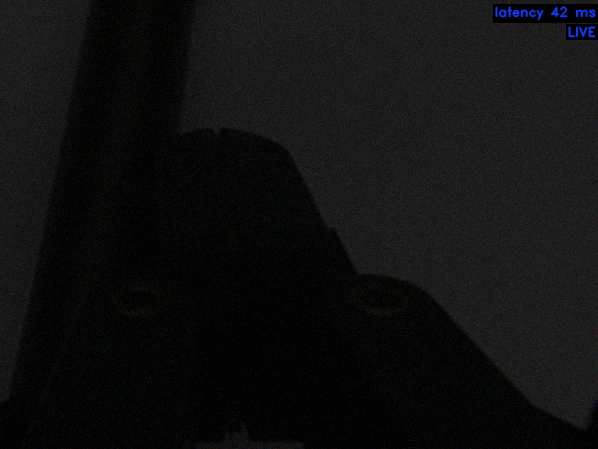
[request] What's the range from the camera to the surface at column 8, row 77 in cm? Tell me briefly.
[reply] I'd estimate 12.5 centimeters.
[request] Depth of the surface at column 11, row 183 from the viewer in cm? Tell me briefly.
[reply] 11.8 centimeters, roughly.
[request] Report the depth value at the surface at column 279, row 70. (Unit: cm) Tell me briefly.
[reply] Somewhere near 13.8 centimeters.
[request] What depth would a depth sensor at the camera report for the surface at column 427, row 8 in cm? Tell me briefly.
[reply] The depth is 15.1 centimeters.
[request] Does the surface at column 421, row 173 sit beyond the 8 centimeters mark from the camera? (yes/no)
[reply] Yes.
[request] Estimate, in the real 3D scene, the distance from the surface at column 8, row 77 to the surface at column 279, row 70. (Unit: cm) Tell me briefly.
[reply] The distance is about 5.1 centimeters.
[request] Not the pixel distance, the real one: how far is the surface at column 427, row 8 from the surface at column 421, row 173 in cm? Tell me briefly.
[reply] The distance is about 3.8 centimeters.
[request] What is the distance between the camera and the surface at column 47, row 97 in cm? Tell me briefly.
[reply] Approximately 12.5 centimeters.
